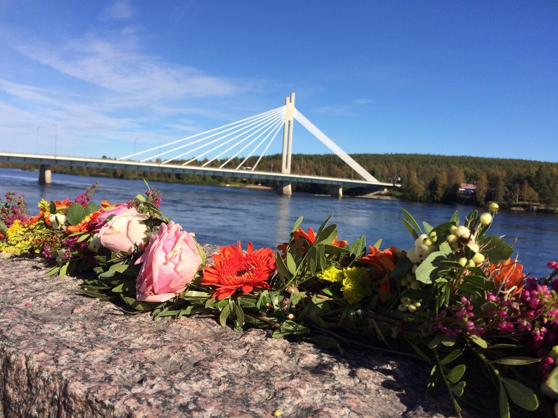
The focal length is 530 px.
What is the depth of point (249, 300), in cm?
41.8
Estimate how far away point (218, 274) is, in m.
0.42
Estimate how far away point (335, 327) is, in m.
0.41
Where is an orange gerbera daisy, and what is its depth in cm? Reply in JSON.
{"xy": [239, 270], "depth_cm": 43.5}
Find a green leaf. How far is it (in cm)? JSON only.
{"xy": [516, 360], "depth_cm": 31.9}
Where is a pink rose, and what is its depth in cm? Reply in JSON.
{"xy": [167, 264], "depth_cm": 40.2}
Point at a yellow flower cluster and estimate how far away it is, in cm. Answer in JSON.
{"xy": [348, 281], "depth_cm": 39.1}
